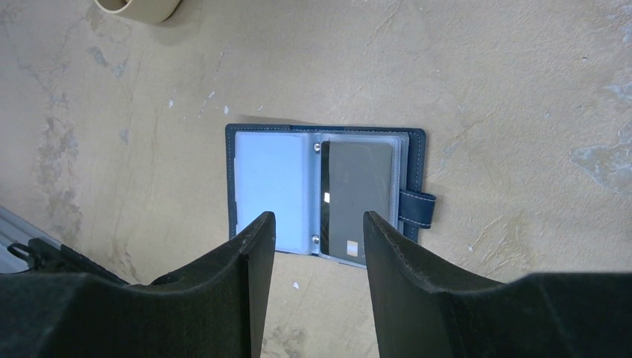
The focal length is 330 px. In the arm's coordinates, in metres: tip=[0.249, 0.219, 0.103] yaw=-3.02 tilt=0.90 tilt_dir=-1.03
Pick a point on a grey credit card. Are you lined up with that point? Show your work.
Grey credit card: pixel (361, 160)
Going straight down, the gripper lands at: (371, 196)
Error right in the image ≈ -0.007 m
Error up in the image ≈ 0.024 m
Image right, in the arm's axes = (cos(yaw), sin(yaw)) = (cos(-3.02), sin(-3.02)) = (-0.993, -0.121)
Image up, in the arm's axes = (-sin(yaw), cos(yaw)) = (0.121, -0.993)
Move = error right * image right + error up * image up = -0.007 * (-0.993, -0.121) + 0.024 * (0.121, -0.993) = (0.010, -0.023) m
New position = tip + move = (0.249, 0.219) + (0.010, -0.023) = (0.259, 0.196) m
Distance to move = sqrt(0.010^2 + (-0.023)^2) = 0.025 m
Lined up (within 0.02 m)? 0.025 >= 0.02, so no
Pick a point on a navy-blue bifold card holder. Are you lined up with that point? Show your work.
Navy-blue bifold card holder: pixel (317, 174)
Going straight down, the gripper lands at: (371, 196)
Error right in the image ≈ -0.044 m
Error up in the image ≈ 0.012 m
Image right, in the arm's axes = (cos(yaw), sin(yaw)) = (cos(-3.02), sin(-3.02)) = (-0.993, -0.121)
Image up, in the arm's axes = (-sin(yaw), cos(yaw)) = (0.121, -0.993)
Move = error right * image right + error up * image up = -0.044 * (-0.993, -0.121) + 0.012 * (0.121, -0.993) = (0.045, -0.007) m
New position = tip + move = (0.249, 0.219) + (0.045, -0.007) = (0.294, 0.212) m
Distance to move = sqrt(0.045^2 + (-0.007)^2) = 0.046 m
Lined up (within 0.02 m)? 0.046 >= 0.02, so no
